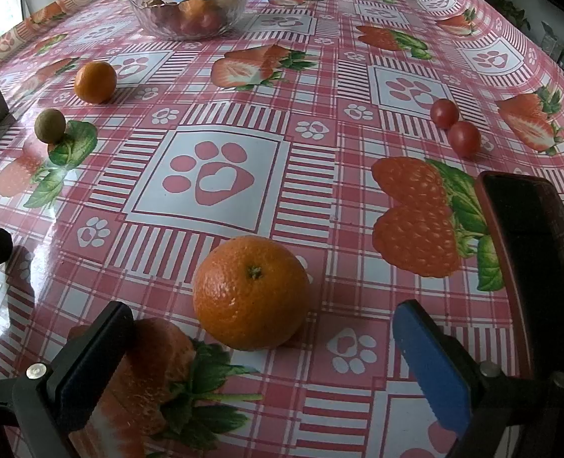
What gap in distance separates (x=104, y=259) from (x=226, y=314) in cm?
7.3

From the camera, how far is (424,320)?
90mm

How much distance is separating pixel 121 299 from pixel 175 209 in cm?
4.9

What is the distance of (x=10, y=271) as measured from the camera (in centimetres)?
11.3

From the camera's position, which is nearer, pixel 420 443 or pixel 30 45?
pixel 420 443

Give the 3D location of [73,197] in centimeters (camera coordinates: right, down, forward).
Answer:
(-11.4, -1.6, 14.1)

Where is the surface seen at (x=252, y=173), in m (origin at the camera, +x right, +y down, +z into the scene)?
(-0.015, -0.028, 0.152)

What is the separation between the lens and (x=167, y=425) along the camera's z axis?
8.6cm

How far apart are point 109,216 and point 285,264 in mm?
97

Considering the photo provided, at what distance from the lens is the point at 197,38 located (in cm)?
25.2

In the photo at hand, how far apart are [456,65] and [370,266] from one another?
0.897 ft

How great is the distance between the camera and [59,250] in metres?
0.123

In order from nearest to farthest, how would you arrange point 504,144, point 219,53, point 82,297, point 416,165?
point 82,297 < point 416,165 < point 504,144 < point 219,53

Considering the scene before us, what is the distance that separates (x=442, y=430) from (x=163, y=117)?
8.87 inches

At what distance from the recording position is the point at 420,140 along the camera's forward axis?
0.177 m

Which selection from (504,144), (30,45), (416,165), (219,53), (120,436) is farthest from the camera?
(30,45)

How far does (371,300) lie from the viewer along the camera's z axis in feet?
0.389

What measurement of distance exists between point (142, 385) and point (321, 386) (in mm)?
64

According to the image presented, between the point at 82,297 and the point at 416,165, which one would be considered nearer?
the point at 82,297

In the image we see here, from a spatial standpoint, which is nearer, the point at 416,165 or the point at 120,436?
the point at 120,436

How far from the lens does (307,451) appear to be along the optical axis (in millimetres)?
85

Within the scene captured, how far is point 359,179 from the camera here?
0.154 meters

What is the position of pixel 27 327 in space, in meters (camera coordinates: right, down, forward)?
(-0.115, 0.047, 0.099)
